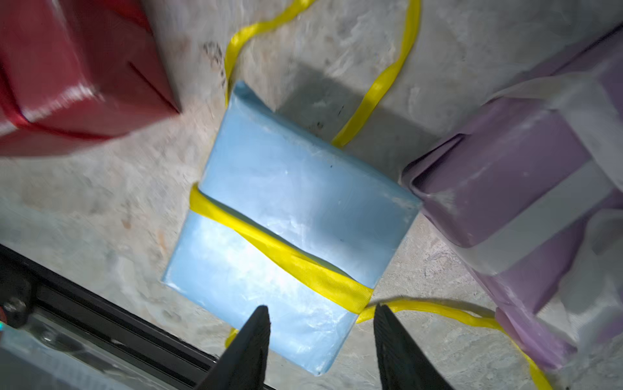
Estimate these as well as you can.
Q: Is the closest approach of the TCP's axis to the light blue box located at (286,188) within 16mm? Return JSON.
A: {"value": false}
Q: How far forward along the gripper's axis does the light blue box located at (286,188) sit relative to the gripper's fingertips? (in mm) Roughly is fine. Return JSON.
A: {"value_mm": 59}
